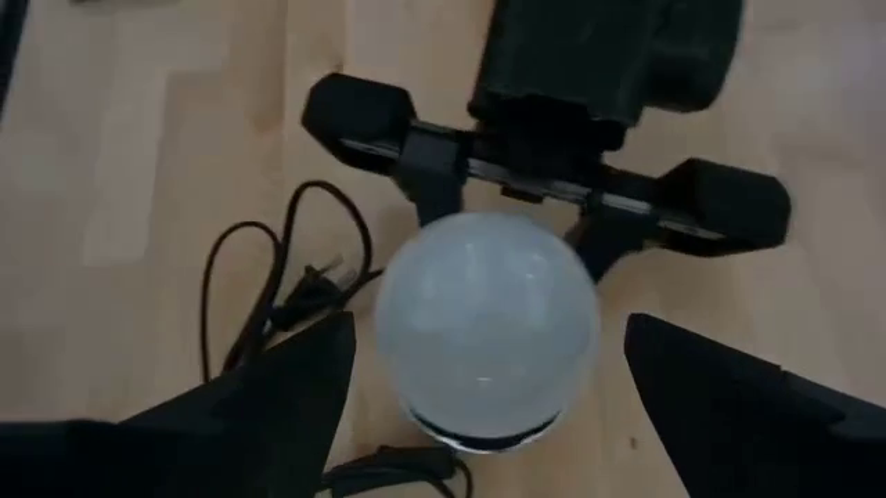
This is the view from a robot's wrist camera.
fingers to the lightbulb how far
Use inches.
0.4 inches
